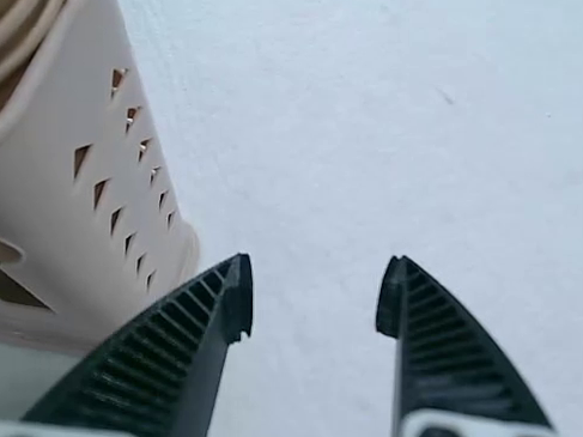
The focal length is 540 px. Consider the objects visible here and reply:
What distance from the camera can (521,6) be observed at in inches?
12.91

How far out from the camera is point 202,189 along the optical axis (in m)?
0.273

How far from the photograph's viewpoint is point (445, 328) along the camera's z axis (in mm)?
99

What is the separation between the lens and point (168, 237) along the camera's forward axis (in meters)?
0.213

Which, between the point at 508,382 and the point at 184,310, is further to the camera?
the point at 184,310

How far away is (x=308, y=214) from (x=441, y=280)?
0.223ft

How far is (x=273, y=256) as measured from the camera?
0.840 feet

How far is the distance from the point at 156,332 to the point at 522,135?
240 mm

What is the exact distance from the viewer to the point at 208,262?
0.836 ft

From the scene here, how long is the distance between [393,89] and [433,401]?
0.242m

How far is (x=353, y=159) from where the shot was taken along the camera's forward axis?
11.04 inches

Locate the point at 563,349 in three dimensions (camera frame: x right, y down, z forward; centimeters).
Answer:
(11.3, 5.4, 23.5)

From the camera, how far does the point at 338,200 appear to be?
26.9 cm

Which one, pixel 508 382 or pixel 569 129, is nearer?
pixel 508 382

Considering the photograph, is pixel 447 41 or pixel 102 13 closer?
pixel 102 13

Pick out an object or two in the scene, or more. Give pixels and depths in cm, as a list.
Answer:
- basket [73,188]: 13.2 cm

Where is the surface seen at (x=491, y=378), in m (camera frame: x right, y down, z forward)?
(0.031, 0.025, 0.087)

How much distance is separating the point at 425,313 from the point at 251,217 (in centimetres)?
16.8
